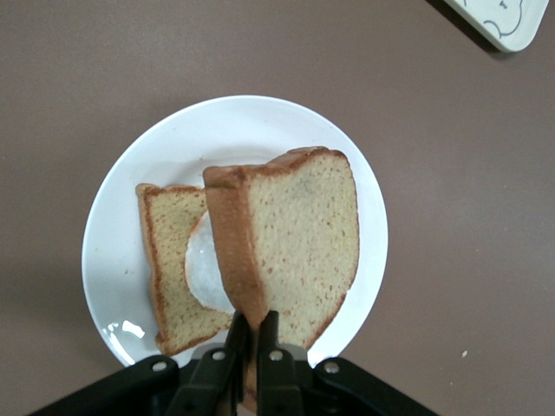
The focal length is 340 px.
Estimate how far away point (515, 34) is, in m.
0.34
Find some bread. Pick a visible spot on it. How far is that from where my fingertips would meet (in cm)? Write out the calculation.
Where the fingertips would meet: at (257, 331), depth ≈ 16.4 cm
Bread: at (284, 214), depth ≈ 15.5 cm
Forward = object depth - fingertip depth = 15.5 - 16.4 = -0.9 cm
Right of the fingertips ≈ 1.3 cm
Down from the fingertips ≈ -5.7 cm
Straight-line distance = √(forward² + right² + down²) = √((-0.9)² + 1.3² + (-5.7)²) = 5.9 cm
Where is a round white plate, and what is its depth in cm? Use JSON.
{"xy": [241, 129], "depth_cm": 23.4}
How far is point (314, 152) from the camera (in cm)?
18.0
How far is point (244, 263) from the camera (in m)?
0.14
